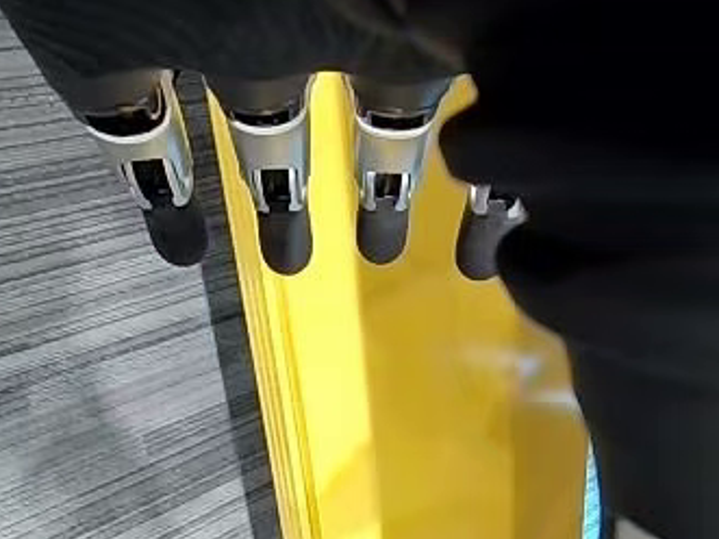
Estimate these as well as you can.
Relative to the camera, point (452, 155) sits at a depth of 7.0cm.
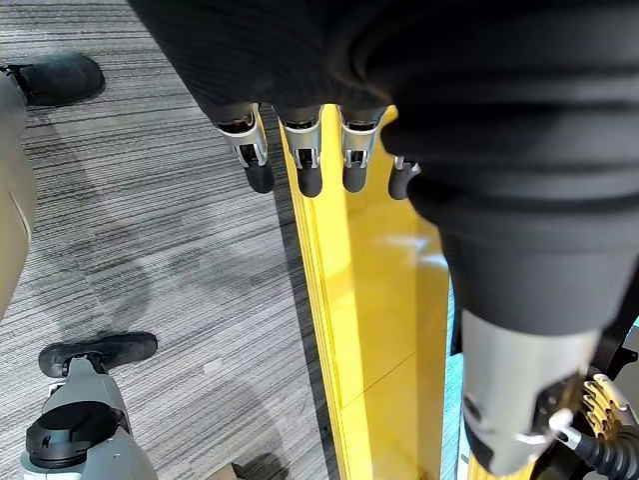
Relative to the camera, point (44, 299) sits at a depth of 54.3cm.
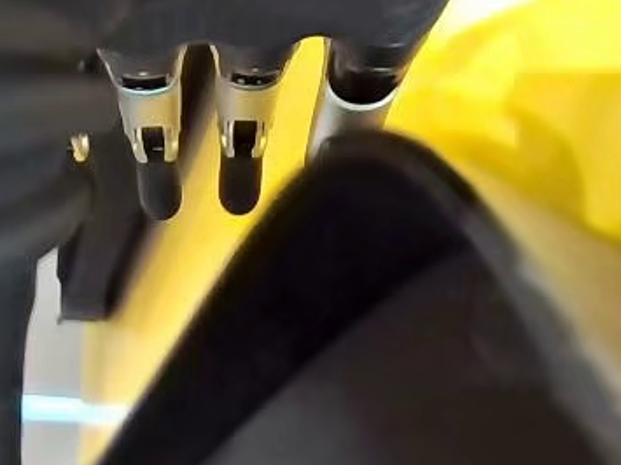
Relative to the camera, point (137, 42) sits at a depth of 8.9cm.
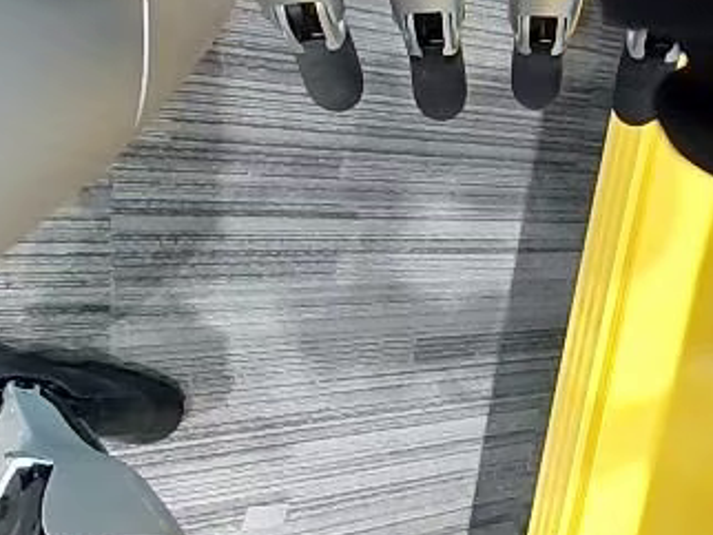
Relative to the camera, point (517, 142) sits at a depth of 70.7cm.
